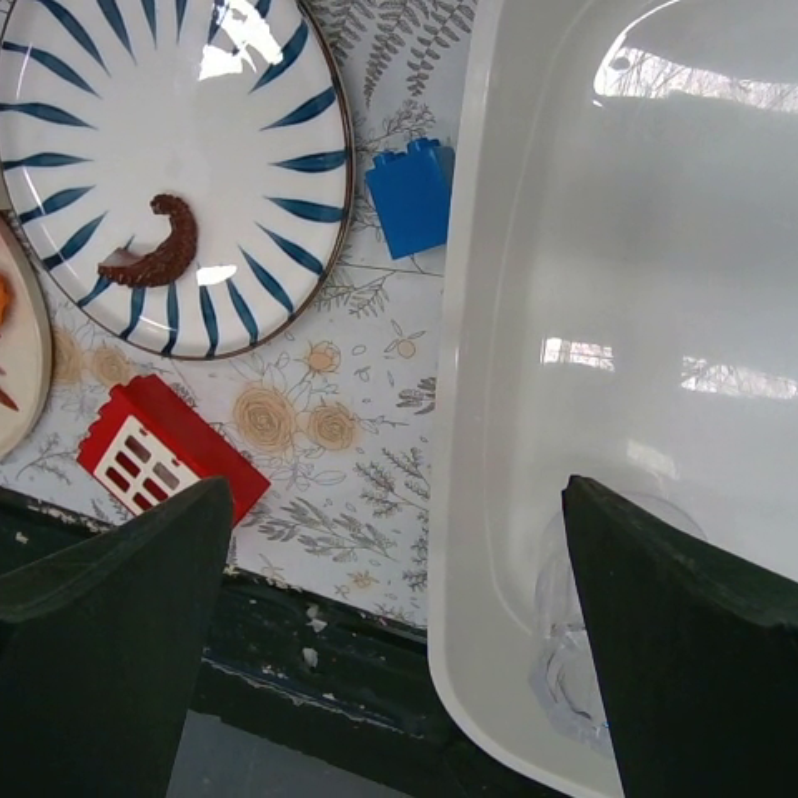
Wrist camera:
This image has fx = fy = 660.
is the plate at 208,103 more right than the gripper fingers
Answer in JSON.

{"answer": false}

In this image, how far are the gripper's fingertips from the blue block at 408,182? Report lengths in cm. Answer in JSON.

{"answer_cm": 16.0}

Would the plate at 208,103 remain out ahead of the end effector after it moves 10 centimeters forward? Answer in JSON.

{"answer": true}

